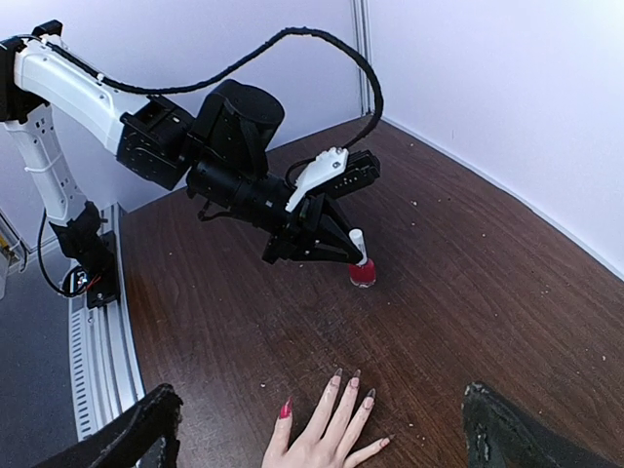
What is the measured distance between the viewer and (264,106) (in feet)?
0.93

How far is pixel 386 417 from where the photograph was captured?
12.82 inches

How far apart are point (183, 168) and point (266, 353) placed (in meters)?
0.25

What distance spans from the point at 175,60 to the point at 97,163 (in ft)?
0.95

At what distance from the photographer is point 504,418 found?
6.7 cm

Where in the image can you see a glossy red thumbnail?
[285,409]

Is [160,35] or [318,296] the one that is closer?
[318,296]

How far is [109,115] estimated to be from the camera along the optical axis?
265 mm

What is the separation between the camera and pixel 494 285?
1.415 feet

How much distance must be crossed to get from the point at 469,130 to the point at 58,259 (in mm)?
941

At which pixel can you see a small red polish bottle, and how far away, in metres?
[363,274], 0.399 metres

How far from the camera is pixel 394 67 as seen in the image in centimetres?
74.3

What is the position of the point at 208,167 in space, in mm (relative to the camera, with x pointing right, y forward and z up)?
(-106, 310, 64)

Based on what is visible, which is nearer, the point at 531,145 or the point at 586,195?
the point at 586,195

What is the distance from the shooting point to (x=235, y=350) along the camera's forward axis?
0.41 m

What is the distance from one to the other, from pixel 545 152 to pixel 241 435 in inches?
25.39

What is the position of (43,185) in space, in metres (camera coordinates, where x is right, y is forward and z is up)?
(-0.410, 0.376, 0.069)

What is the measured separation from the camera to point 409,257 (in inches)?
19.35

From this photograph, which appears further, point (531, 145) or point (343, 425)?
point (531, 145)
